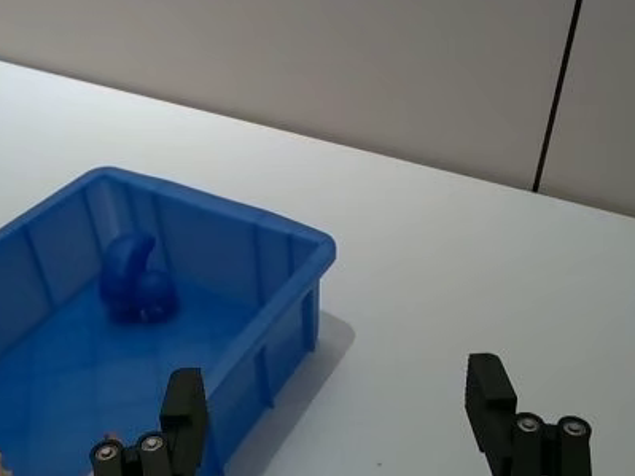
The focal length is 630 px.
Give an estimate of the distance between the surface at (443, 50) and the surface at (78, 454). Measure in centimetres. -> roughly 38.1 cm
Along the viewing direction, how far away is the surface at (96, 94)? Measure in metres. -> roughly 0.656 m
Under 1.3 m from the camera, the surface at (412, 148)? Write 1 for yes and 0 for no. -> 1
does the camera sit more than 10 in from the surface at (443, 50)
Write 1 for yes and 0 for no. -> 1
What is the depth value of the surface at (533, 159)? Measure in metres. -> roughly 0.507 m
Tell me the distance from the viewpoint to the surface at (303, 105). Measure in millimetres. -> roughly 583 mm
